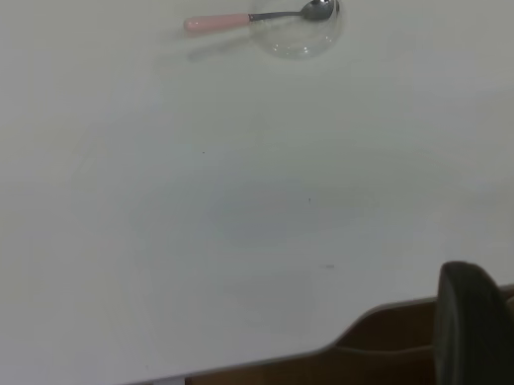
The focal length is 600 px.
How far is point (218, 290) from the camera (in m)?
0.47
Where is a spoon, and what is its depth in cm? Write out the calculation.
Pixel: (318, 11)
Endpoints: (186, 30), (334, 6)
Size in the image = √((334 − 186)² + (30 − 6)²) = 150 px
Real size ≈ 14.2 cm
Depth = focal length × real size / size in the image = 600 × 14.2 / 150 = 56.8 cm
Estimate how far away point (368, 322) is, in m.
0.53
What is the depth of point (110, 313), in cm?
46.8
